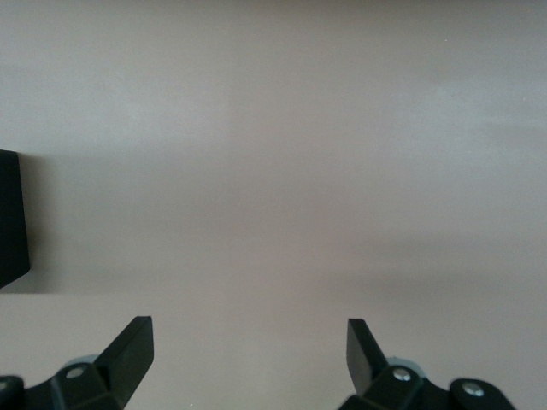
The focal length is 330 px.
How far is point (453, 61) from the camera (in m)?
0.558
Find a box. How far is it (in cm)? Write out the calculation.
Location: (10, 214)
Edge pixels: (15, 152), (15, 280)
Apparent size = 280 - 152 = 128 px
True size ≈ 21.9 cm
Distance from the camera = focal length * true size / apparent size = 330 * 21.9 / 128 = 56.5 cm
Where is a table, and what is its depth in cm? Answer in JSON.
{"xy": [248, 342], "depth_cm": 62.3}
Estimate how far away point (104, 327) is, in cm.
61.6
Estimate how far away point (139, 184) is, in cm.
58.3
